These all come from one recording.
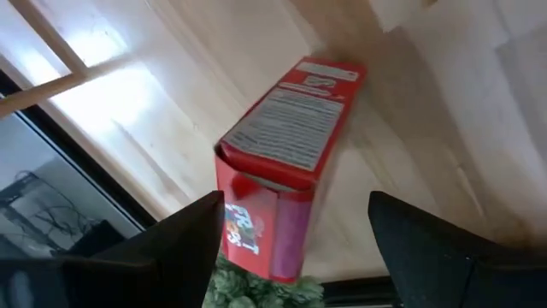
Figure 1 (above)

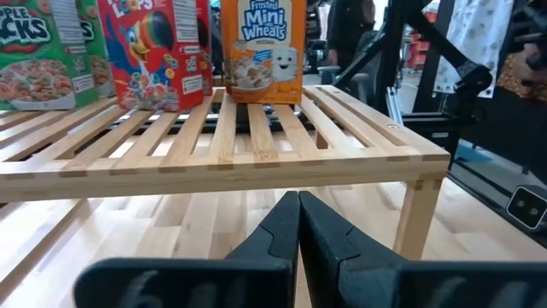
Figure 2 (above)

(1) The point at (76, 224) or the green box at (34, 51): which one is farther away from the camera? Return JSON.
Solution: {"value": "point at (76, 224)"}
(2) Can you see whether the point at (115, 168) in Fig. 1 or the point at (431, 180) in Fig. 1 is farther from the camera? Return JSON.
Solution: {"value": "point at (115, 168) in Fig. 1"}
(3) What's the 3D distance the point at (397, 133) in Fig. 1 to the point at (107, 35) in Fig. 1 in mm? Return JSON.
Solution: {"value_mm": 261}
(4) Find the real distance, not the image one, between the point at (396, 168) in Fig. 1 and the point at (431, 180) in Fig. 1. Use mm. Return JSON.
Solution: {"value_mm": 27}
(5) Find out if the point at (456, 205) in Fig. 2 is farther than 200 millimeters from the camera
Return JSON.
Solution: {"value": true}
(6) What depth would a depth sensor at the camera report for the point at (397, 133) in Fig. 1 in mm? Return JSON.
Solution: {"value_mm": 200}
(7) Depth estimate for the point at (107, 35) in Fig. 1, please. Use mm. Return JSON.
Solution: {"value_mm": 247}
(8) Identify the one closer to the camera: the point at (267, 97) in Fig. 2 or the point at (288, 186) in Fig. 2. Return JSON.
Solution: {"value": "point at (288, 186) in Fig. 2"}
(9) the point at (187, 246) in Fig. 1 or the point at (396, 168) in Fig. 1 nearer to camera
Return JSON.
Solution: {"value": "point at (187, 246) in Fig. 1"}
